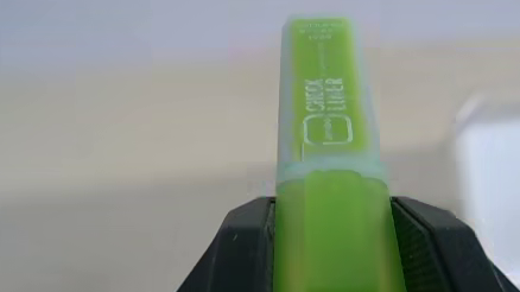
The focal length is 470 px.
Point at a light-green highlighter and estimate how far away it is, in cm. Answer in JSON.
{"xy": [333, 241], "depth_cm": 8.9}
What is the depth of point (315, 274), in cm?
8.4
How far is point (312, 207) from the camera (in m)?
0.095
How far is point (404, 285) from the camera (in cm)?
8.3
